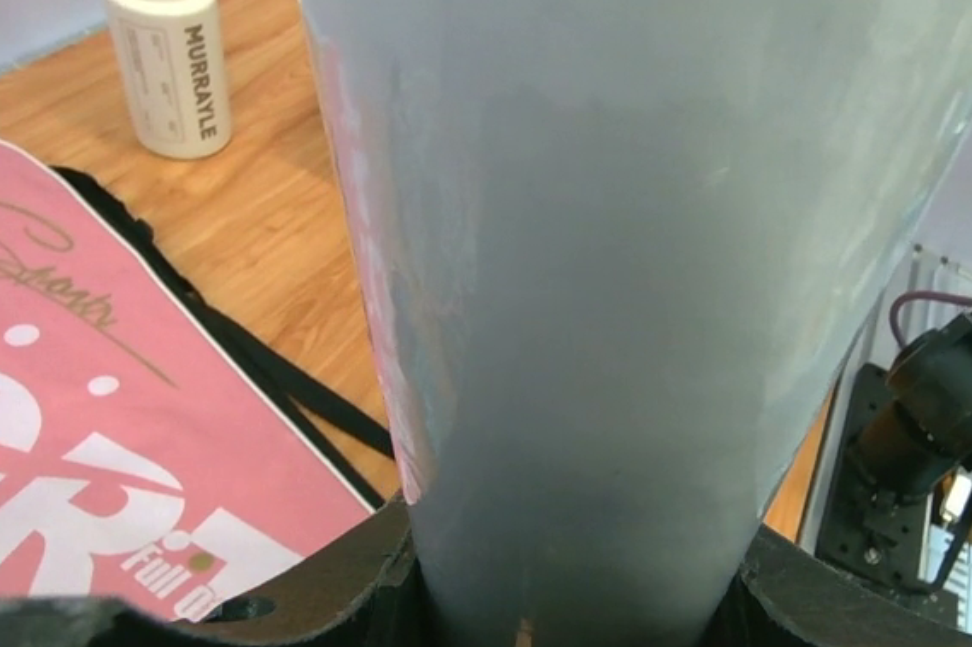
1. If the picture were mirrored vertically, on which side of the grey shaft at <644, 140> would the black strap at <267, 367> show up, left or right?
Left
2. Moving sideways at a steady speed, the grey shaft at <644, 140> would exit the picture slowest by heading which way, right or left?
Left
3. Suppose a cable pulls the grey shaft at <644, 140> and the black strap at <267, 367> toward the lens at the same speed. Does the grey shaft at <644, 140> arrive first?
Yes
4. If a radar at the camera scanned the scene, which of the black strap at <267, 367> or the grey shaft at <644, 140> would give the longer echo delay?
The black strap
